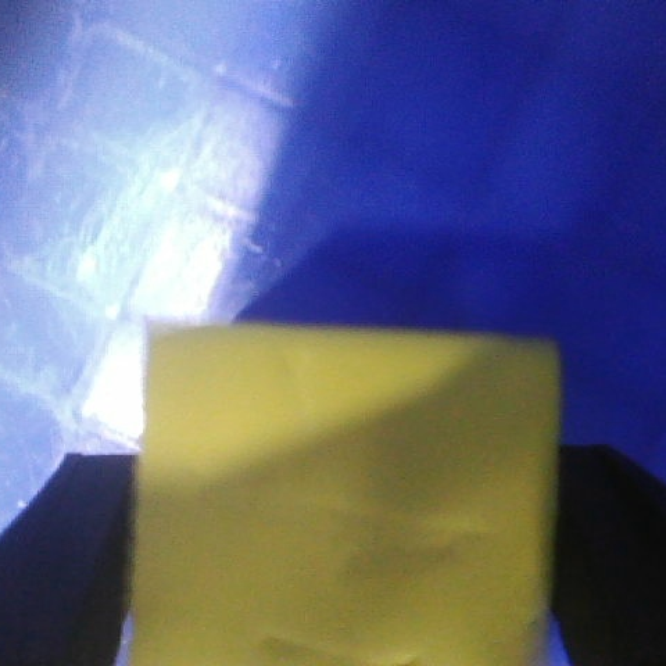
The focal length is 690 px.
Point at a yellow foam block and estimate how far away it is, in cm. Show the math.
Pixel: (346, 486)
Opposite edges: (138, 493), (553, 510)
Apparent size = √((553 − 138)² + (510 − 493)²) = 415 px
Actual size ≈ 5.1 cm
Distance from the camera = focal length × actual size ÷ apparent size = 690 × 5.1 ÷ 415 = 8.5 cm
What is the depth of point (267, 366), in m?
0.085
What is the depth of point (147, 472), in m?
0.082
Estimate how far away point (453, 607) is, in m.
0.085
